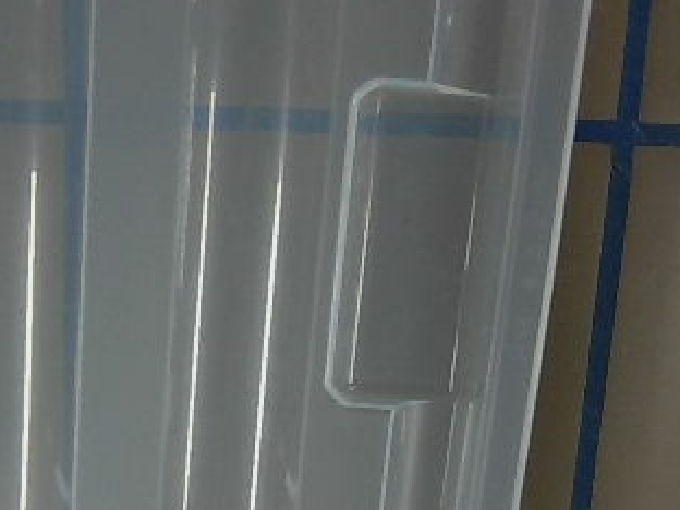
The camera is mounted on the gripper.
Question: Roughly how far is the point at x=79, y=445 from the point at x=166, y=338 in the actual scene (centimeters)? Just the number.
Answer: 6

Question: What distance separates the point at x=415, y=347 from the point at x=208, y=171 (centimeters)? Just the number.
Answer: 12

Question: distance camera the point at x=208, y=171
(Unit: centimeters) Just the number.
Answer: 44

